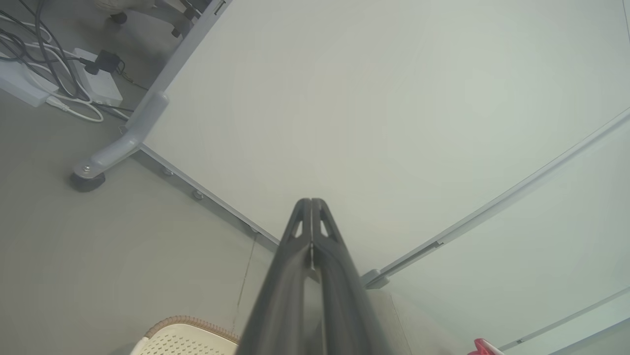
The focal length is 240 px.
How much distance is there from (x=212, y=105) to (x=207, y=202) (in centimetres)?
36.0

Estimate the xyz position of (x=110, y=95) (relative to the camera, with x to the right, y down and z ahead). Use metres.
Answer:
(-0.680, -0.311, 0.772)

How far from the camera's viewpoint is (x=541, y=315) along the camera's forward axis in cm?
122.8

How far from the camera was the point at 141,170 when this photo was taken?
711 millimetres

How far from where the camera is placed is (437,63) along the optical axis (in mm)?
592

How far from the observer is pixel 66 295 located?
0.406 m

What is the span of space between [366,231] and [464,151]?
41.0 centimetres

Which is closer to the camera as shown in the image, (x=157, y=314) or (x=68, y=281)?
(x=68, y=281)

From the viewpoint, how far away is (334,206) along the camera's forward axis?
31.90 inches

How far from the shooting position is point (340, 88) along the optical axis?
614mm

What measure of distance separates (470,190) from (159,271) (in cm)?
94.8

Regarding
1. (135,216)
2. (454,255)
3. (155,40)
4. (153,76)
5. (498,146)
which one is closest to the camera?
(135,216)

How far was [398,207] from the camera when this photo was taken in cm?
83.0

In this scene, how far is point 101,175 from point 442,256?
44.87 inches

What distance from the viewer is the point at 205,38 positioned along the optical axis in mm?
542

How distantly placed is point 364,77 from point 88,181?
2.272 feet

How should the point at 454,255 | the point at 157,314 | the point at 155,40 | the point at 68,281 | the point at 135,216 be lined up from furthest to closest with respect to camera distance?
1. the point at 155,40
2. the point at 454,255
3. the point at 135,216
4. the point at 157,314
5. the point at 68,281

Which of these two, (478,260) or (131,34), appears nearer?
(478,260)

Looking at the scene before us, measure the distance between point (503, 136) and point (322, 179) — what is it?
1.840 ft

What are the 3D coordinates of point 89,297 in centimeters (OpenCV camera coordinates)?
(-42.5, 20.4, 43.1)

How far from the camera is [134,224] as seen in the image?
590mm

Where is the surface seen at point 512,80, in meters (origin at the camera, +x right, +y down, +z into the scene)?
(0.527, -0.288, 0.618)

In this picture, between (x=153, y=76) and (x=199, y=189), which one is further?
(x=153, y=76)
